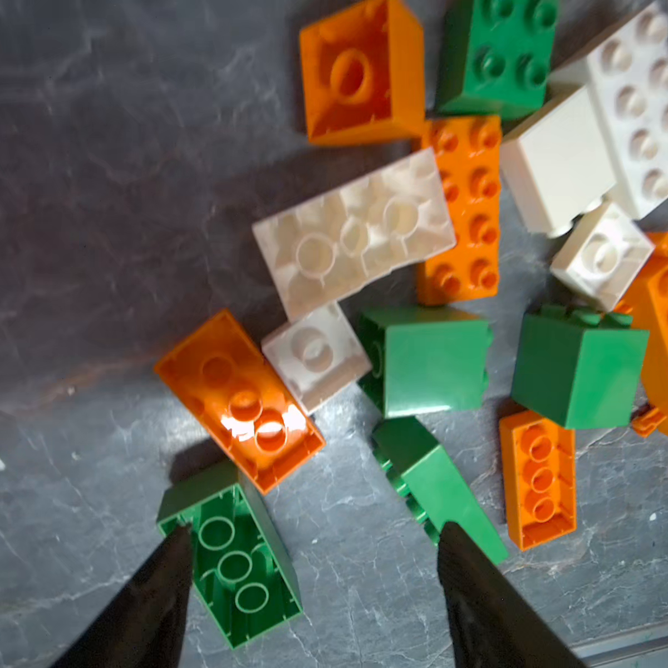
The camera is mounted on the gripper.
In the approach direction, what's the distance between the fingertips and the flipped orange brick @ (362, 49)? 8 cm
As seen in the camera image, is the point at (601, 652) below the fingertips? yes
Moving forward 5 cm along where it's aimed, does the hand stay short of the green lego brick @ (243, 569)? no
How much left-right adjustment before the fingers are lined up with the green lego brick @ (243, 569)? 3 cm to the left
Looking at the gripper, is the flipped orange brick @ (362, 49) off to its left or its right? right
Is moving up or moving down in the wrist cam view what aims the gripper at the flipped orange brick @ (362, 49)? up
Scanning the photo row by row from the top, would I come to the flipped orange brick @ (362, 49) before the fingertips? yes
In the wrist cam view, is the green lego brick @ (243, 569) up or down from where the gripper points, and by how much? 5 cm down
